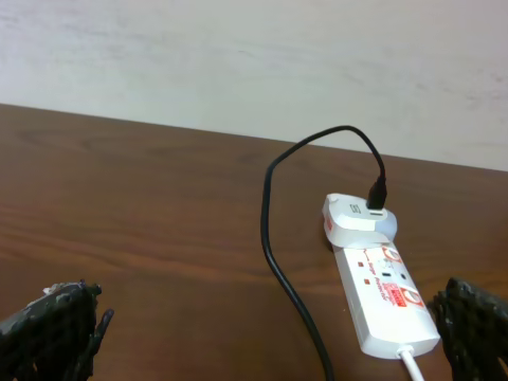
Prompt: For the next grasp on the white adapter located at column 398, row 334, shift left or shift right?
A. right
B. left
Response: A

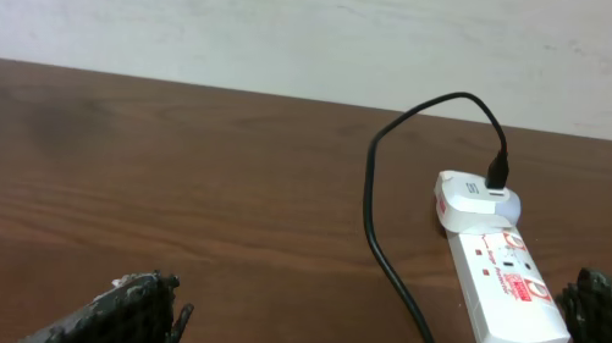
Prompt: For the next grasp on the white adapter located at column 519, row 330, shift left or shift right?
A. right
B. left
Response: A

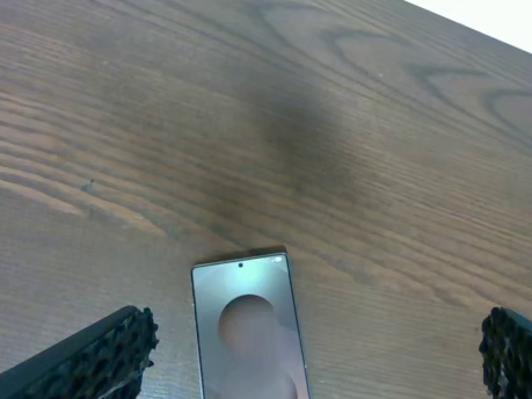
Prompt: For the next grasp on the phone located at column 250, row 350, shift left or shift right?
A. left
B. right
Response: A

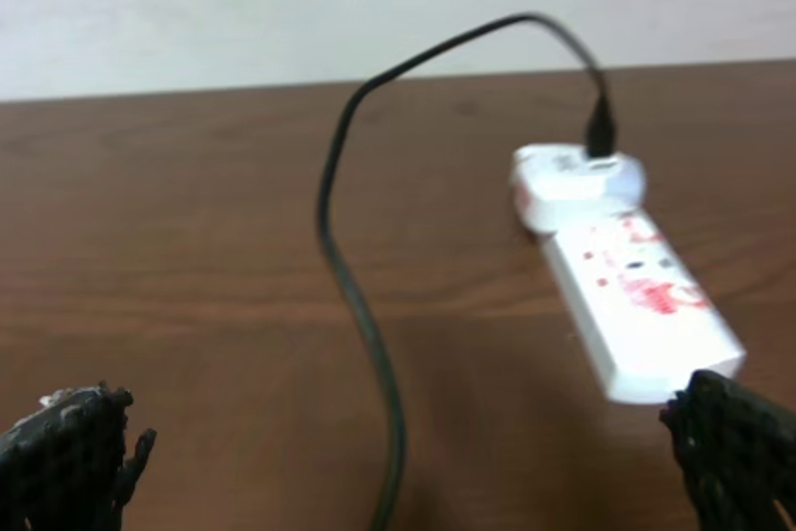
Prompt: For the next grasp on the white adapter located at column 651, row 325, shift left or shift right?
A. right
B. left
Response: A

